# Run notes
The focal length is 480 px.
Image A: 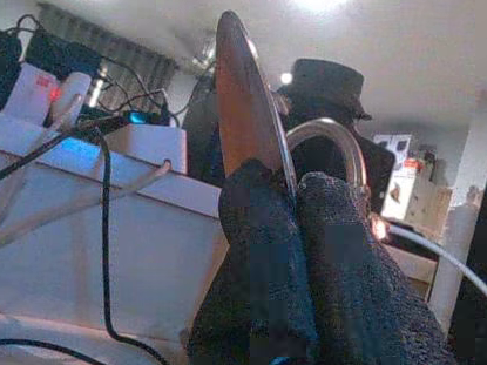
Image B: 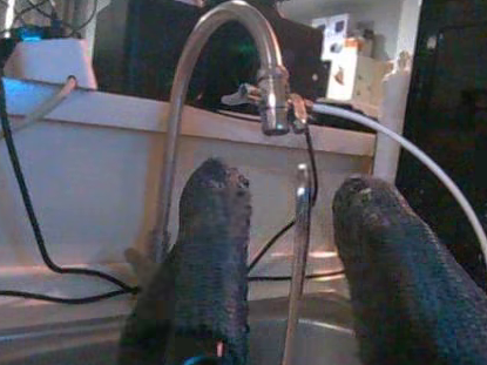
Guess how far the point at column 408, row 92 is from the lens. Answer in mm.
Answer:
about 628 millimetres
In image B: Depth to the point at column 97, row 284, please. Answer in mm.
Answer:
about 536 millimetres
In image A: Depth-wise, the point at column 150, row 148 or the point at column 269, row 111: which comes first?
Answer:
the point at column 269, row 111
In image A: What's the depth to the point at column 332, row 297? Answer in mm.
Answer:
about 63 millimetres
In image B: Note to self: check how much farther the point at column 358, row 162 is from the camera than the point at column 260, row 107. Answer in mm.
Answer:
about 375 millimetres
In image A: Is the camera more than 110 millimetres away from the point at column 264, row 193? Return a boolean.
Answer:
false
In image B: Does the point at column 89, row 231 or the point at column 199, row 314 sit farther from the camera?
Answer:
the point at column 89, row 231
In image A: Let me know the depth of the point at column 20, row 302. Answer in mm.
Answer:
about 497 millimetres
